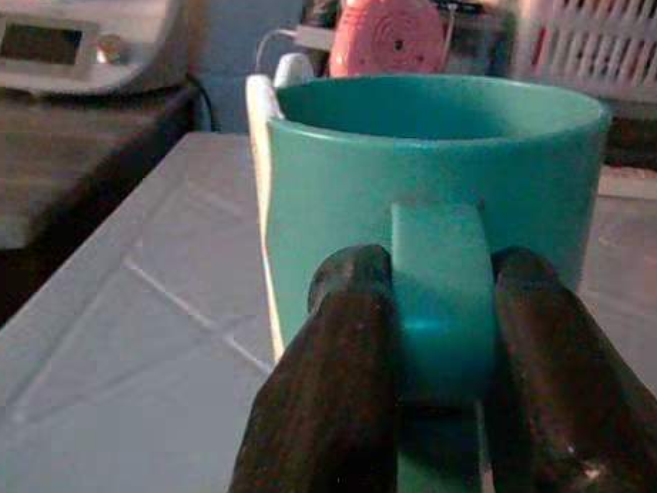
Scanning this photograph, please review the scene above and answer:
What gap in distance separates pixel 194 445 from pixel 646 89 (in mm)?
694

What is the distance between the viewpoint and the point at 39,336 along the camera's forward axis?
26.3 centimetres

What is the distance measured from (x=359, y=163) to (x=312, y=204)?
0.016m

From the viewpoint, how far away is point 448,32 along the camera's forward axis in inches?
24.85

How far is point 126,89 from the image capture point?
0.721m

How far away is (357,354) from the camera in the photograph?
6.6cm

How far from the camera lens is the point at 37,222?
39.4cm

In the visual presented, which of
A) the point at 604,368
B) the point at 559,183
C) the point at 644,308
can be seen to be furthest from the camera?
the point at 644,308

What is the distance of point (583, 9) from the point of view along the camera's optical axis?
626 millimetres

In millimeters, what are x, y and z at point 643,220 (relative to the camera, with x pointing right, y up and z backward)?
(288, 24, -501)

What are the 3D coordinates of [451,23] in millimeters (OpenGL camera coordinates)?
(134, 244, -613)

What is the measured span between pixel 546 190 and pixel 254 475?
75mm

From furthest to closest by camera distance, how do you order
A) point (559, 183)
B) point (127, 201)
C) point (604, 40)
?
point (604, 40) → point (127, 201) → point (559, 183)

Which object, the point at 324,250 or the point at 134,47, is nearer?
the point at 324,250

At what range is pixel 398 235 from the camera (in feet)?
0.294

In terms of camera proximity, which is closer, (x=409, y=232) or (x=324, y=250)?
(x=409, y=232)

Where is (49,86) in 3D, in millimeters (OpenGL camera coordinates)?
(-324, 187, -687)

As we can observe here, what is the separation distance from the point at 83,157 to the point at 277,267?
44.2 centimetres

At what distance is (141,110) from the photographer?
71.5cm

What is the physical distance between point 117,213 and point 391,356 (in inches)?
15.05

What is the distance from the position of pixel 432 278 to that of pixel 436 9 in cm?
60.5

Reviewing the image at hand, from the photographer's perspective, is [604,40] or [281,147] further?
[604,40]

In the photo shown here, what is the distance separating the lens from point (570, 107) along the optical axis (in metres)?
0.154
